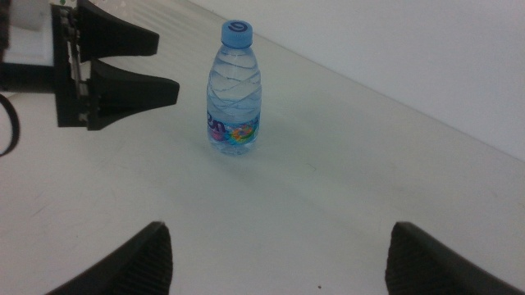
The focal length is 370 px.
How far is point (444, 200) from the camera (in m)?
0.47
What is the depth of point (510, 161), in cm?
53.0
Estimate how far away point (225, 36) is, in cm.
38.0
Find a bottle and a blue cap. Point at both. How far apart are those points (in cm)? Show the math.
Bottle: pixel (234, 81), depth ≈ 40.0 cm
Blue cap: pixel (238, 31), depth ≈ 37.6 cm
Gap across the image ≈ 4.7 cm
Depth gap = 40.0 - 37.6 = 2.4 cm
Distance = √(gap across the image² + depth gap²) = √(4.7² + 2.4²) = 5.3 cm
